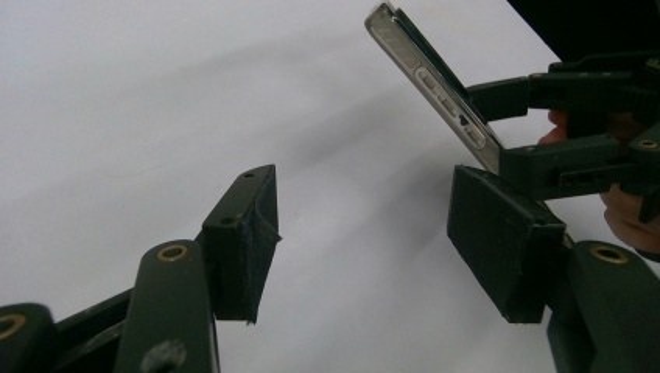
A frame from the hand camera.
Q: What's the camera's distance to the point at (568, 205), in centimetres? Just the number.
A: 30.6
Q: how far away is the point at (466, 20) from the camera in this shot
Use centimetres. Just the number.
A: 36.2
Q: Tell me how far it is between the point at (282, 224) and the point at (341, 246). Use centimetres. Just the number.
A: 4.0
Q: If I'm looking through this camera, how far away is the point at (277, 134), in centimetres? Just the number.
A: 22.6
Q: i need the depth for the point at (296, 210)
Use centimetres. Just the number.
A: 21.0
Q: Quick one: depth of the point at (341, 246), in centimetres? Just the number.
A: 21.2
